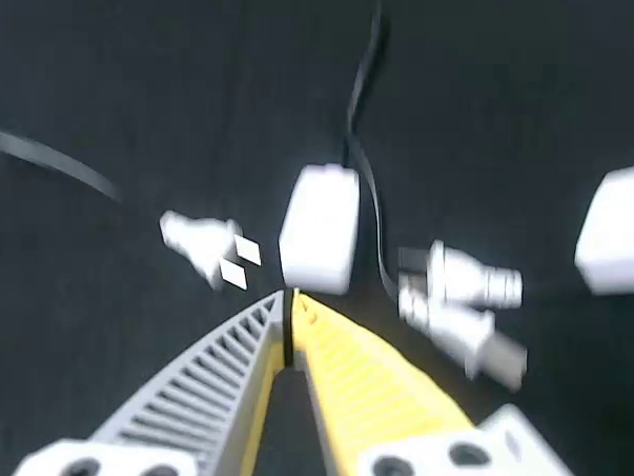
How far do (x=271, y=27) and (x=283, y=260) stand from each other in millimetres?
166

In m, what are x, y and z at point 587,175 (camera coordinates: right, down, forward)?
(0.129, -0.030, 0.231)

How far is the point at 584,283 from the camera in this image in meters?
0.205

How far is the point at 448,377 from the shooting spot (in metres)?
0.191

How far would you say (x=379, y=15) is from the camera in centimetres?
29.2

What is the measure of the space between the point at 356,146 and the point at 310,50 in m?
0.078

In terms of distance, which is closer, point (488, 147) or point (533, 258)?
point (533, 258)

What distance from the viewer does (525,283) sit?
0.207 meters

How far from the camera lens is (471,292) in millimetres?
200

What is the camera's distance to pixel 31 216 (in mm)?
240

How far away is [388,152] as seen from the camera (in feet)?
0.803

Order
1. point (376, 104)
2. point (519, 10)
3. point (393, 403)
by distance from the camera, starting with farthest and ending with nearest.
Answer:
point (519, 10)
point (376, 104)
point (393, 403)

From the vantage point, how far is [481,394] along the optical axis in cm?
18.7

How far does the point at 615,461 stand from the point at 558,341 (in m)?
0.045

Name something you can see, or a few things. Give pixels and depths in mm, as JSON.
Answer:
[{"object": "loose plug", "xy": [203, 249], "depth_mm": 213}, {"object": "white socket block", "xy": [322, 230], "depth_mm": 201}]

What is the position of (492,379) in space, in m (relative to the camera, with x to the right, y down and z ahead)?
(0.068, 0.055, 0.189)

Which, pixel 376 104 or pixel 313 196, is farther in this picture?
pixel 376 104

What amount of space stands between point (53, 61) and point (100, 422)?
222 mm
